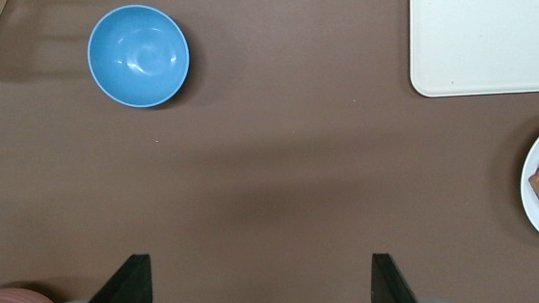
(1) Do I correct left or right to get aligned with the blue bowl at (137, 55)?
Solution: left
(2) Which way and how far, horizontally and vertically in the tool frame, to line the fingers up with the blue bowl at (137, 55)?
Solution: left 203 mm; up 122 mm
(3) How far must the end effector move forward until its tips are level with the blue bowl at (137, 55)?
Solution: 378 mm
